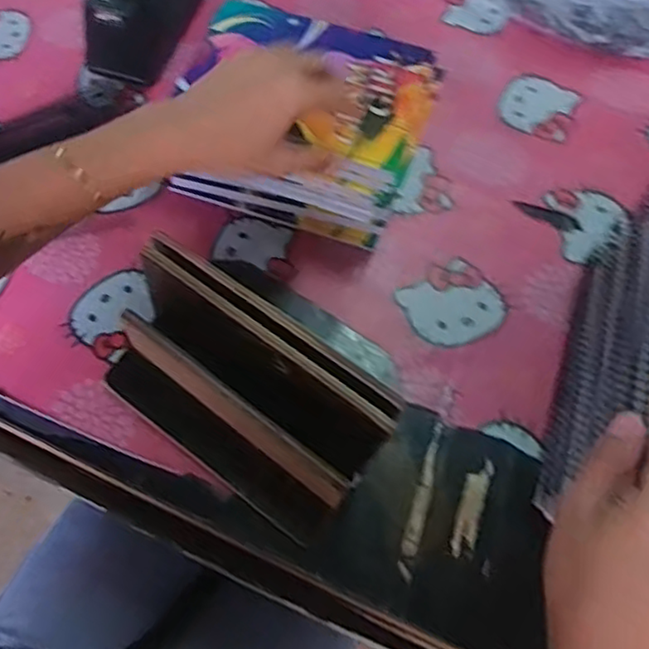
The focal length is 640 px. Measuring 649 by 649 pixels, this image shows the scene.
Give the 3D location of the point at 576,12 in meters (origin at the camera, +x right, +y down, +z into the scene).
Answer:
(0.252, -0.320, 0.671)

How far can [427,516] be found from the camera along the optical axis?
49.6 centimetres

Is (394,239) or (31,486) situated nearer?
(394,239)

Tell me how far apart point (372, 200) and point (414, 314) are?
0.339 feet

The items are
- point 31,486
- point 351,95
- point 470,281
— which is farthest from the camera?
point 31,486

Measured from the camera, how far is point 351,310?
0.551 meters

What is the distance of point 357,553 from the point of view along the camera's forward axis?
0.484m

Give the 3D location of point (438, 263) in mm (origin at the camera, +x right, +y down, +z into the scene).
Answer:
(95, -56, 581)

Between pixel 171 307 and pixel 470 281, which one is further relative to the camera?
pixel 470 281

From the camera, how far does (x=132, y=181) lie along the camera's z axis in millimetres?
390

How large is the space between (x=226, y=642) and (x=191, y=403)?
254 mm

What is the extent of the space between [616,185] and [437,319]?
227mm

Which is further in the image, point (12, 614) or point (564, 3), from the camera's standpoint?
point (564, 3)

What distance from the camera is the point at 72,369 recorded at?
49.6 cm

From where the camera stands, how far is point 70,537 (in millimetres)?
618

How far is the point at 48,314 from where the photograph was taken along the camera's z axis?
511 mm

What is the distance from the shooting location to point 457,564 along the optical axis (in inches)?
19.17

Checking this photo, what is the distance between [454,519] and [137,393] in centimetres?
24.9

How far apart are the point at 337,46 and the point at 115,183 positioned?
27.7cm

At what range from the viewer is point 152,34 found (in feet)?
2.028

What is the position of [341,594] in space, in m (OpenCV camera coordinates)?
(0.007, 0.183, 0.475)

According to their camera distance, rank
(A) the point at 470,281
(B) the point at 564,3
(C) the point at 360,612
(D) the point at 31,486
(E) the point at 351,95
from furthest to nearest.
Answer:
(D) the point at 31,486 > (B) the point at 564,3 > (A) the point at 470,281 > (E) the point at 351,95 > (C) the point at 360,612

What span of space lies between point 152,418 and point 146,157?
20.9cm
